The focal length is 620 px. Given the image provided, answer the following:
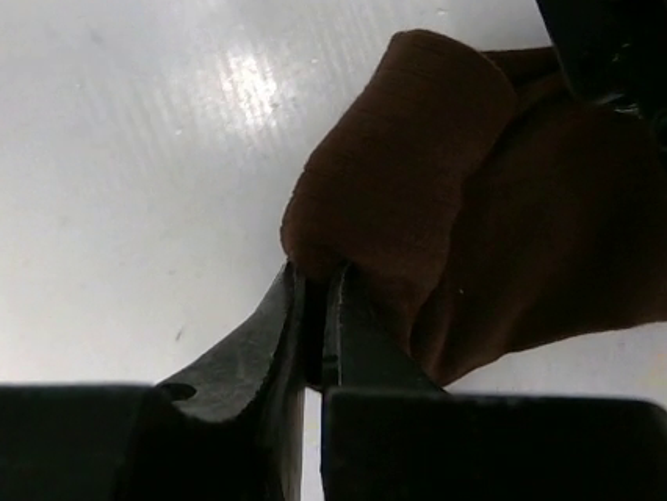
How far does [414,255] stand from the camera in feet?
0.450

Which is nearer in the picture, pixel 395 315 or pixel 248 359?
pixel 248 359

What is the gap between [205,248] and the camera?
0.189 metres

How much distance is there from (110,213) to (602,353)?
15.2 centimetres

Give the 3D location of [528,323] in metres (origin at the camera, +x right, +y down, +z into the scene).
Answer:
(0.055, 0.020, 0.174)

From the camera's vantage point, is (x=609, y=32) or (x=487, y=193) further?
(x=487, y=193)

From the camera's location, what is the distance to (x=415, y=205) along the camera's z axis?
0.135 metres

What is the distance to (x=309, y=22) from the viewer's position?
0.169 m

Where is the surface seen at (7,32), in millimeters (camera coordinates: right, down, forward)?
(-100, -67, 185)

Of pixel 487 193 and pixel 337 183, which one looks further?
pixel 487 193

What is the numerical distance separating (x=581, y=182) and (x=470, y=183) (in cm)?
2.9

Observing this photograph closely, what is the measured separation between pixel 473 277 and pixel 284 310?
0.258 ft

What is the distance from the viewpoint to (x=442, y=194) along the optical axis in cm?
13.7

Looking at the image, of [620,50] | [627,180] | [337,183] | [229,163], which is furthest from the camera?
[229,163]

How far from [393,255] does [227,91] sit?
7.7cm

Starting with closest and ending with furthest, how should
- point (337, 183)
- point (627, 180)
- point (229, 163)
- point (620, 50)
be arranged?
point (620, 50), point (337, 183), point (627, 180), point (229, 163)

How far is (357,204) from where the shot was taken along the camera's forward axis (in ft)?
0.435

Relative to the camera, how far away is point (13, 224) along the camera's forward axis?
19.8 centimetres

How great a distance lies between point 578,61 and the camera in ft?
0.267

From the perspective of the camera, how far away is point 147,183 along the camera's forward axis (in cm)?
18.8

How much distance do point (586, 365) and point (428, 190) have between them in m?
0.082

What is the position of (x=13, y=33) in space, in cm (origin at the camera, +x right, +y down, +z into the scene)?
(-9.8, -6.6, 18.4)

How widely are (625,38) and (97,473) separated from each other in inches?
3.01
